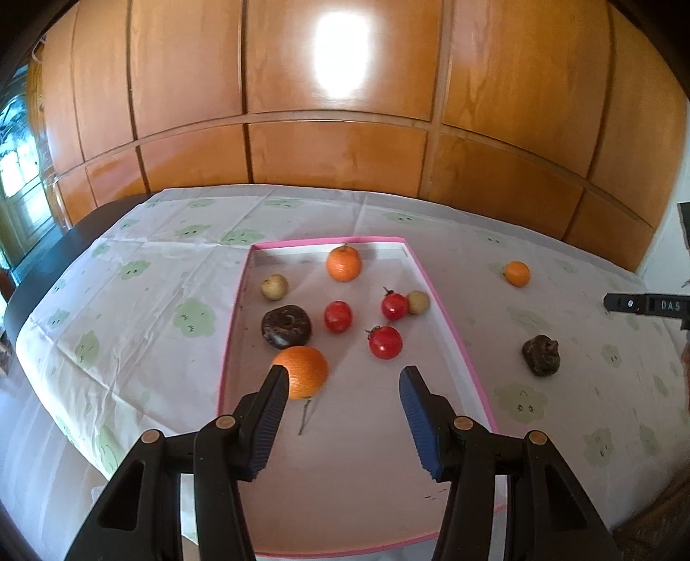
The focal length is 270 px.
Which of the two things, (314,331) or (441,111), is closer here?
(314,331)

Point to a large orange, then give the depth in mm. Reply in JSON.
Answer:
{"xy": [302, 371], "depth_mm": 171}

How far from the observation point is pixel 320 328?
0.244 metres

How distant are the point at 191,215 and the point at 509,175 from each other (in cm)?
63.0

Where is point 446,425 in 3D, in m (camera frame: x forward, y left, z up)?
(0.075, -0.034, -0.040)

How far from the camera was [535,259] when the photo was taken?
14.80 inches

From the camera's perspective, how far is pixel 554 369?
0.202 meters

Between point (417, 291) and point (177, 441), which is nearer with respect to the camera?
point (177, 441)

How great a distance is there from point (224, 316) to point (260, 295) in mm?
45

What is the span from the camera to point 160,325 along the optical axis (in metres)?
0.239

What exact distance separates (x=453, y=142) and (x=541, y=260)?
273 mm

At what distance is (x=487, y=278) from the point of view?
32.3 cm

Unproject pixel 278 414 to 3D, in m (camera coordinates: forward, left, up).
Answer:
(0.096, 0.025, -0.044)

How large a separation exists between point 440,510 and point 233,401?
173 mm

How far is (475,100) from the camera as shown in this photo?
33.3 centimetres

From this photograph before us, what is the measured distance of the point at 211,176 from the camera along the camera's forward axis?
53.6 cm

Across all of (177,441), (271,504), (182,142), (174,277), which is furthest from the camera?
(182,142)

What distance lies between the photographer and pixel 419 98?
36.1 cm
